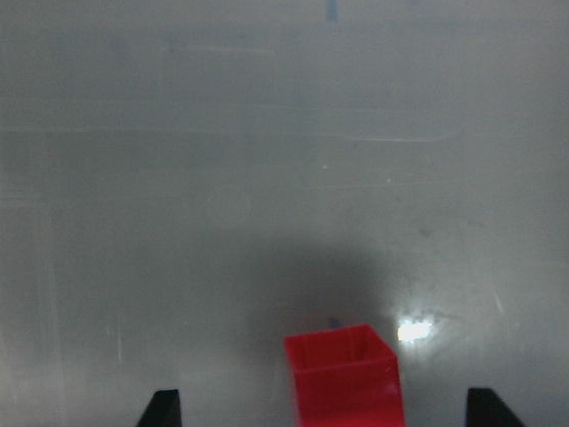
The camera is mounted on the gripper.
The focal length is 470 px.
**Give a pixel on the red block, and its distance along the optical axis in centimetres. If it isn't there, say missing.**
(347, 403), 13.4 cm

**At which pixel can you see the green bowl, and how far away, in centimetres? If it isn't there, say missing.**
missing

